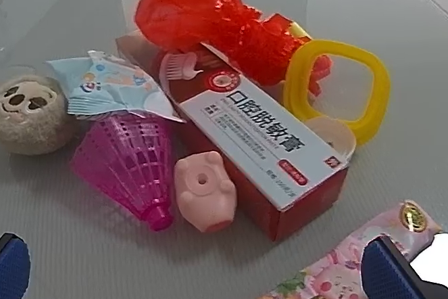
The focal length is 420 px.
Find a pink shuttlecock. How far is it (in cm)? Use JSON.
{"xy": [129, 164], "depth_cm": 24.3}
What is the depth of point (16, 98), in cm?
28.6
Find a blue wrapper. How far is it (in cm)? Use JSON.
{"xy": [109, 82], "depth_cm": 26.7}
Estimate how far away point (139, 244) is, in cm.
24.2
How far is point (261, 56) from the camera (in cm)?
30.4
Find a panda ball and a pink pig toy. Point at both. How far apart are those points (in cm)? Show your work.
Panda ball: at (29, 113), depth ≈ 27.2 cm
Pink pig toy: at (205, 194), depth ≈ 22.6 cm
Offset in the image plane ≈ 12.9 cm
Depth offset = 27.2 - 22.6 = 4.6 cm
Straight-line distance = √(offset in the image plane² + depth offset²) = √(12.9² + 4.6²) = 13.7 cm
